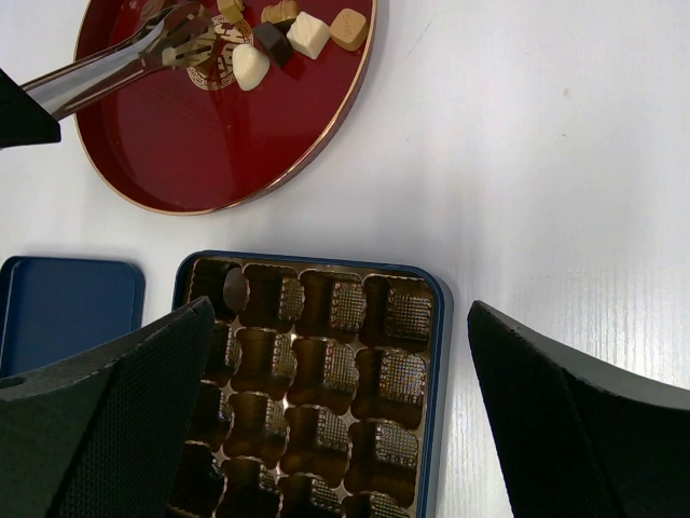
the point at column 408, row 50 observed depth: 31.2 centimeters.
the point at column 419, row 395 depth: 27.7 centimeters.
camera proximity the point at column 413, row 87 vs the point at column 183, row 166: The point at column 413, row 87.
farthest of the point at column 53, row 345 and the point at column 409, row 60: The point at column 53, row 345.
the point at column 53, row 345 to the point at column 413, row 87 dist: 40.9 centimeters.
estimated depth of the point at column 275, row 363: 31.6 centimeters.
